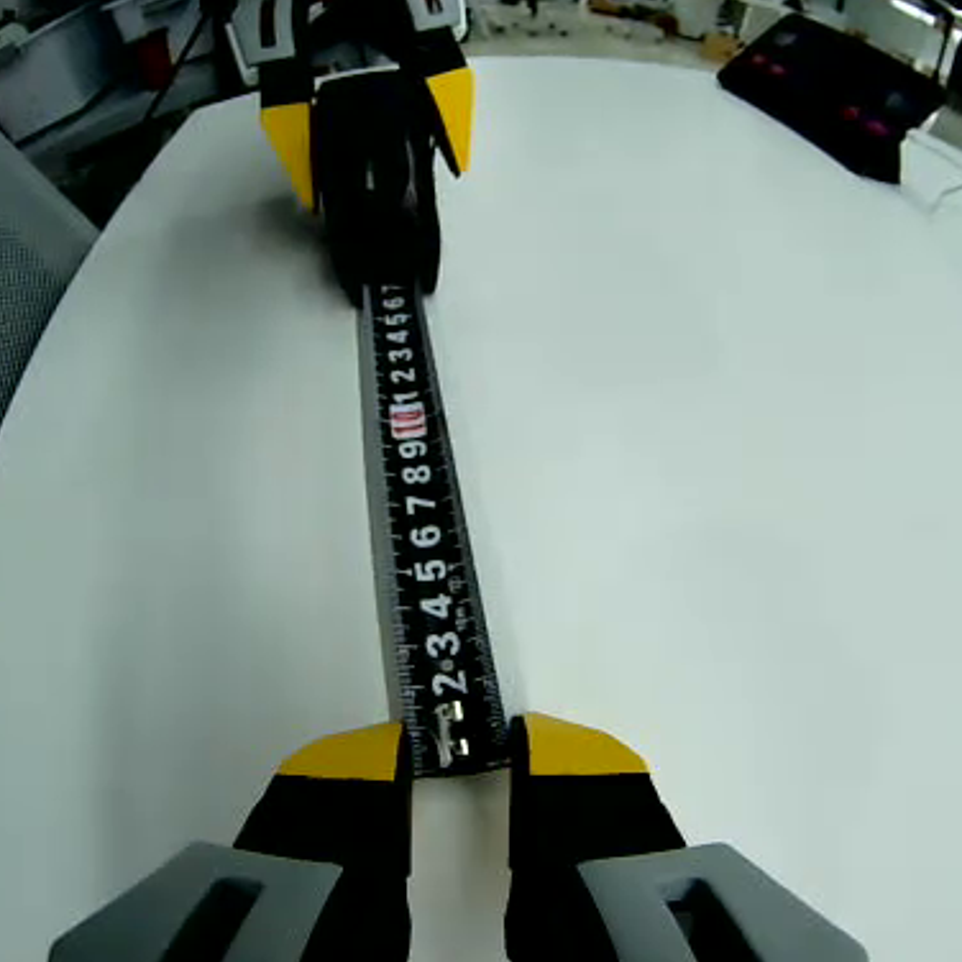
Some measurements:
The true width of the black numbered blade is 0.025m.
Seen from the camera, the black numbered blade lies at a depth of 0.116m.
